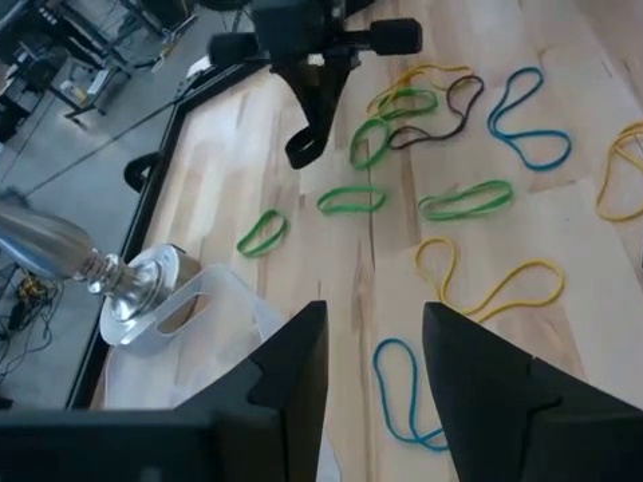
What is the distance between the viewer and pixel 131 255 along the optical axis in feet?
1.989

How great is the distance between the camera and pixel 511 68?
39.9 centimetres

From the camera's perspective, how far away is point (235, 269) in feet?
1.559

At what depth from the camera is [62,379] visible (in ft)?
7.133

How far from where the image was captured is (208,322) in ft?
1.489

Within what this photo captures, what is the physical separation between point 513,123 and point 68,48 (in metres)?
4.856

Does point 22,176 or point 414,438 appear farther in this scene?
point 22,176

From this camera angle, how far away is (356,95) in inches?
20.40

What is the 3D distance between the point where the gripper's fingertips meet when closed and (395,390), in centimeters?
21.3

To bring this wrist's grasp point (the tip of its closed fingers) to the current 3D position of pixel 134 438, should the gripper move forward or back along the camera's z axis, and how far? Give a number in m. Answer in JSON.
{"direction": "back", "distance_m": 0.073}

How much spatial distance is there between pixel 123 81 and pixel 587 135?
4.813 meters

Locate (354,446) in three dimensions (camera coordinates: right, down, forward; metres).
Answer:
(0.023, 0.142, 0.297)

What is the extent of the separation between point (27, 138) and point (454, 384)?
6000 mm

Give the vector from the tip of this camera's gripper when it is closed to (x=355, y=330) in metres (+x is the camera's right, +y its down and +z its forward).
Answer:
(0.013, 0.051, 0.237)

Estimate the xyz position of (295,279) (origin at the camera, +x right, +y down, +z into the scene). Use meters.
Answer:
(-0.024, 0.036, 0.415)

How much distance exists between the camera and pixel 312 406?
0.263 ft

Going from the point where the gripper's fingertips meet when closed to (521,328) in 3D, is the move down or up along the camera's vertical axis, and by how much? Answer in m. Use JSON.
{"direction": "down", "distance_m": 0.037}

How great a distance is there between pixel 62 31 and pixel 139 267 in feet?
15.078

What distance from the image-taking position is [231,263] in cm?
48.5

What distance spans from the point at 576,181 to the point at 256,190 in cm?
34.6

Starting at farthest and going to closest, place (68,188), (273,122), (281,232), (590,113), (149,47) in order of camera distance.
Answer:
(149,47), (68,188), (273,122), (281,232), (590,113)

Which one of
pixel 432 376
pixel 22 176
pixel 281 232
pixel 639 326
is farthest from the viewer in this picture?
pixel 22 176

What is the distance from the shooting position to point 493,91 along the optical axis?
15.61 inches

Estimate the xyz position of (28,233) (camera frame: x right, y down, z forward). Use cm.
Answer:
(-26.6, -0.7, 40.2)

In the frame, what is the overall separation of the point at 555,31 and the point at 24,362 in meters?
2.957

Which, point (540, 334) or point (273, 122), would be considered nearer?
point (540, 334)

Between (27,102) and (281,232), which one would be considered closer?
(281,232)
